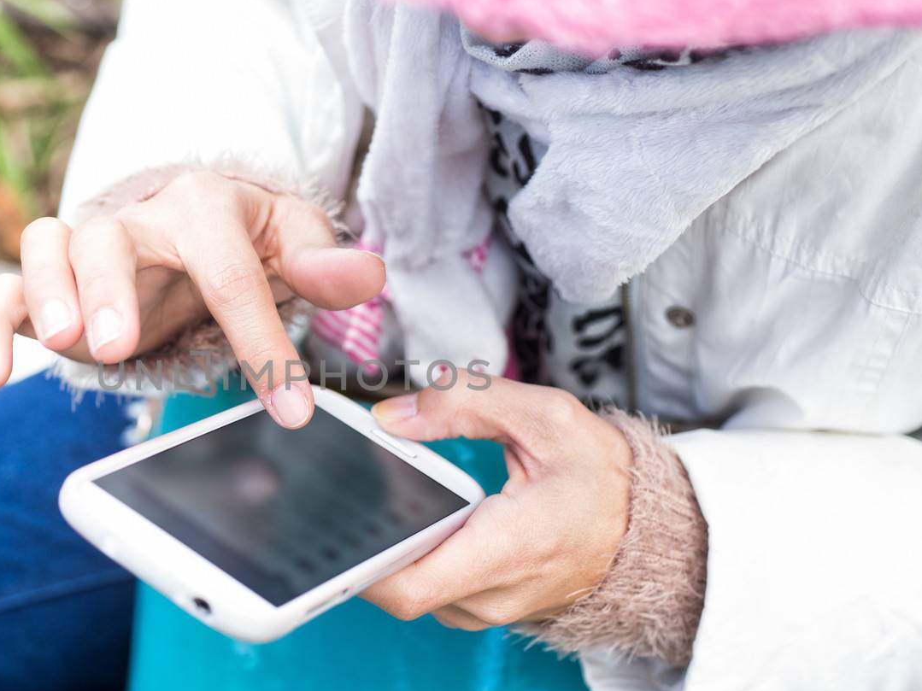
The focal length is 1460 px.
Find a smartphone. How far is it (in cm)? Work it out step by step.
Position in the image: (268, 514)
Edge pixels: (72, 523), (482, 494)
Span in the image = √((482 - 72)² + (523 - 494)²) = 411 px
Physical span ≈ 12.6 cm
Depth = focal length · physical span / span in the image = 1460 · 12.6 / 411 = 44.8 cm
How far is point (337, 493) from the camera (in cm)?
46.3
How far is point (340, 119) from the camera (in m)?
0.539
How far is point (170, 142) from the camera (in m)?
0.523
